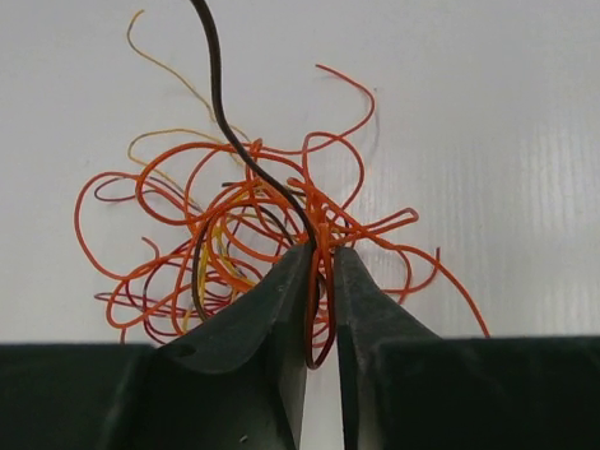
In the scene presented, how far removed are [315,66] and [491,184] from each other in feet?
0.419

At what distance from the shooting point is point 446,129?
0.891 feet

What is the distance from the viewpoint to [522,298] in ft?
0.773

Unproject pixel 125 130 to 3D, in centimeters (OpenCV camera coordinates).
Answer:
(-10.8, -5.9, 31.7)

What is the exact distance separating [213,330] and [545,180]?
0.728ft

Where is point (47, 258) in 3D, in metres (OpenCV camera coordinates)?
(-0.145, 0.019, 0.300)

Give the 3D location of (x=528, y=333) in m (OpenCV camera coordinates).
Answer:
(0.108, 0.052, 0.231)

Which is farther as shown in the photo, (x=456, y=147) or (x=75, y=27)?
(x=75, y=27)

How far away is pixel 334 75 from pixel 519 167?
0.396ft

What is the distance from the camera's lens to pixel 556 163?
25.2 centimetres

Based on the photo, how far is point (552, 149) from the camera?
255mm

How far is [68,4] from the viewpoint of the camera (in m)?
0.363

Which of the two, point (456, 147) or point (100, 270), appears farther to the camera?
point (100, 270)

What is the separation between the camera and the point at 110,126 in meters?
0.321

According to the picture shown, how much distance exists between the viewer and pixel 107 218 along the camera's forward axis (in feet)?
0.985

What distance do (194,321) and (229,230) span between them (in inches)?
2.02

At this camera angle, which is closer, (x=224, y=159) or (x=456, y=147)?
(x=456, y=147)

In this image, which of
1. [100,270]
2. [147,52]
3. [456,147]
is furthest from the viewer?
[147,52]

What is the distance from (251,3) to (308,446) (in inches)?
10.63

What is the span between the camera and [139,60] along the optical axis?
0.333 metres

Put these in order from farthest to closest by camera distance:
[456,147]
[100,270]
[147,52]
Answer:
1. [147,52]
2. [100,270]
3. [456,147]

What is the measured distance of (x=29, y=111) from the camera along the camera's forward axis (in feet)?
1.108

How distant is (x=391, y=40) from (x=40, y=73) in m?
0.238
